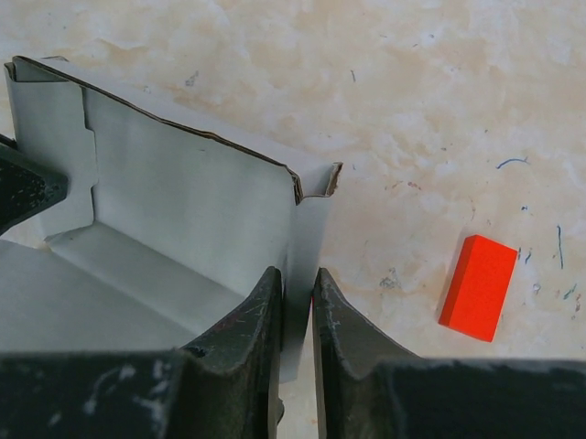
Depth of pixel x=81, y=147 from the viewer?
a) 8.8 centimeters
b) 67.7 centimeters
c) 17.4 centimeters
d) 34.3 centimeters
c
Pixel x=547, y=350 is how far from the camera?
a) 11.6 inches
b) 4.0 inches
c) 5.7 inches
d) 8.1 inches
d
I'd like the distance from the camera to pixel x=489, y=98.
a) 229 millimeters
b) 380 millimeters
a
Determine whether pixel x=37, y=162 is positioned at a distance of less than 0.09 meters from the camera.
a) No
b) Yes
a
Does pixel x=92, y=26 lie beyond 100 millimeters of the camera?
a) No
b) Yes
b
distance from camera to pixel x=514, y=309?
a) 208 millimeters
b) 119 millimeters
a
